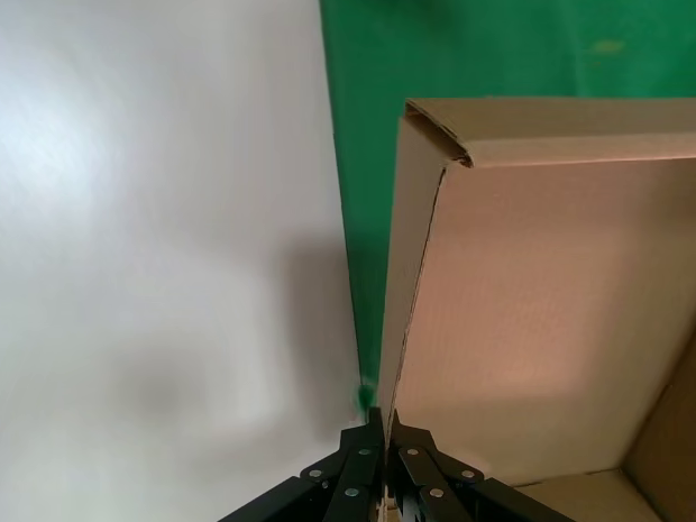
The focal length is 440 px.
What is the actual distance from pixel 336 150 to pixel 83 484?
254mm

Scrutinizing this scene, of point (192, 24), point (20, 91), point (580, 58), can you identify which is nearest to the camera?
point (20, 91)

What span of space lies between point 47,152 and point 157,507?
21.4 centimetres

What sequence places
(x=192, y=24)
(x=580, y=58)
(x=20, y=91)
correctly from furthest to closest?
(x=580, y=58), (x=192, y=24), (x=20, y=91)

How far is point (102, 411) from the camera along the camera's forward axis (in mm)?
248

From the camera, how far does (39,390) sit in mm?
234

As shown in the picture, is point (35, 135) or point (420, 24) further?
point (420, 24)

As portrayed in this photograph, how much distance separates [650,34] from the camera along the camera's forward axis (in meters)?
0.50

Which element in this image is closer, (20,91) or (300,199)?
(20,91)

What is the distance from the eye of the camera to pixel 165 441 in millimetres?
264

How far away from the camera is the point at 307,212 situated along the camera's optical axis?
0.30 m

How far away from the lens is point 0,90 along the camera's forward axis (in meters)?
0.22

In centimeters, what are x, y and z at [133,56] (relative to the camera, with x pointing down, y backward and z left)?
(-11.7, -25.0, 12.3)

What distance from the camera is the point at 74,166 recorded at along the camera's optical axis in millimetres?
239

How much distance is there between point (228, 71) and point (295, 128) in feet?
0.18

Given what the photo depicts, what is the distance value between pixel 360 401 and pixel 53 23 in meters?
0.30

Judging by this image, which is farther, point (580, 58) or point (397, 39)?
point (580, 58)

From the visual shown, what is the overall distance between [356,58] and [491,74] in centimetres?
13.6

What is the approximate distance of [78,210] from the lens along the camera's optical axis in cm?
24.0

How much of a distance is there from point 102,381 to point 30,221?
0.10 m

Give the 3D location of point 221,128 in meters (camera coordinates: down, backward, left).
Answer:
(-0.082, -0.274, 0.079)

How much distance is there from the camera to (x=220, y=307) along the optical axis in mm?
276

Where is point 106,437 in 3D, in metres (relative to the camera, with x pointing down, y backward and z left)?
(0.100, -0.249, 0.138)
